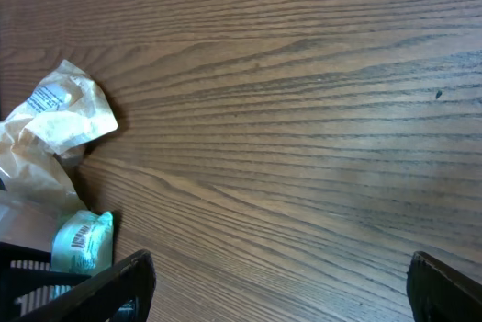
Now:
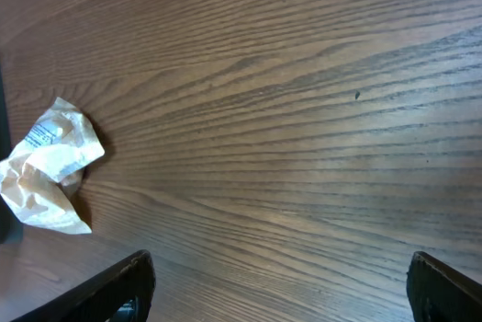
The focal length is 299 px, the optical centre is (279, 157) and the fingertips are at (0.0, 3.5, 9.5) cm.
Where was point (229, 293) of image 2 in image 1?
[250, 296]
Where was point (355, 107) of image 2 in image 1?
[434, 107]
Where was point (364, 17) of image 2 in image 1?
[460, 8]
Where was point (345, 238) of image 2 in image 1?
[400, 250]
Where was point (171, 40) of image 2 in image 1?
[213, 10]
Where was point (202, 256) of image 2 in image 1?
[220, 252]
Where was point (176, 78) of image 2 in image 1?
[215, 53]
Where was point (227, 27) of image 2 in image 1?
[286, 2]
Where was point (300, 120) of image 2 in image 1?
[364, 116]
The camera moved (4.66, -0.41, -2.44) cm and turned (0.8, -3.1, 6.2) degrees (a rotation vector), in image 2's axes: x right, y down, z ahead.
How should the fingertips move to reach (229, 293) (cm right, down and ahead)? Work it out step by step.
Match in image 1: (250, 296)
Lens distortion: small
Without the rotation = (250, 296) rotated by (-0.8, 3.1, -6.2) degrees = (282, 302)
Parallax in x = 282 - 229 = 53 px
Pixels from centre = 282 - 279 = 3 px
Depth = (focal length × move right - pixels from centre × move ahead) / parallax = (299 × 4.66 - 3 × (-2.44)) / 53 = (1393.34 - (-7.32)) / 53 = 1400.66 / 53 = 26.4 cm
Right of the camera = (x - centre x) × depth / focal length = (229 - 279) × 26.4 / 299 = -4.4 cm
Down from the camera = (y - centre y) × depth / focal length = (293 - 157) × 26.4 / 299 = 12.0 cm
From the fingertips = (right, down, depth) - fingertips = (-4.4, 12.0, 26.4) - (0.0, 3.5, 9.5) = (-4.4, 8.5, 16.9) cm
Would closing now pinch that exact spot? no
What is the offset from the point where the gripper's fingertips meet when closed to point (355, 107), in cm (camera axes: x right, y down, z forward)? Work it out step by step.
Match in image 1: (434, 107)
Lens distortion: small
Without the rotation = (434, 107) rotated by (-0.8, 3.1, -6.2) degrees = (448, 92)
Parallax in x = 448 - 355 = 93 px
Pixels from centre = 448 - 279 = 169 px
Depth = (focal length × move right - pixels from centre × move ahead) / parallax = (299 × 4.66 - 169 × (-2.44)) / 93 = (1393.34 - (-412.36)) / 93 = 1805.7 / 93 = 19.4 cm
Right of the camera = (x - centre x) × depth / focal length = (355 - 279) × 19.4 / 299 = 4.9 cm
Down from the camera = (y - centre y) × depth / focal length = (107 - 157) × 19.4 / 299 = -3.2 cm
From the fingertips = (right, down, depth) - fingertips = (4.9, -3.2, 19.4) - (0.0, 3.5, 9.5) = (4.9, -6.7, 9.9) cm
Would closing now pinch that exact spot? no
